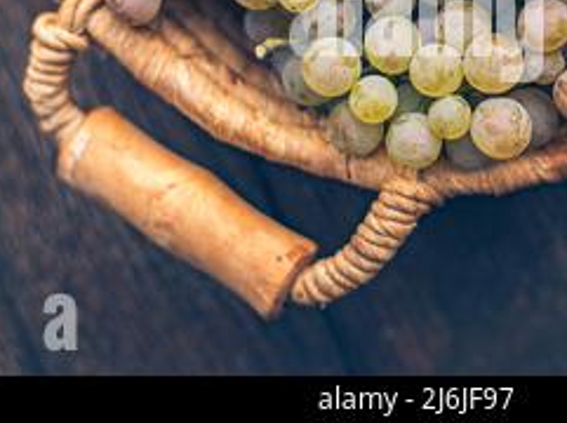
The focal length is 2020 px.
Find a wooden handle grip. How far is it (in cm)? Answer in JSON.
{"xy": [184, 210], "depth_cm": 54.4}
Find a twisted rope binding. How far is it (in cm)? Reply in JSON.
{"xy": [59, 62], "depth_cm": 53.9}
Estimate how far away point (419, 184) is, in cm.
51.9
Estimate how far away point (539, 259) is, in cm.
61.2
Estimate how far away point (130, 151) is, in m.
0.55
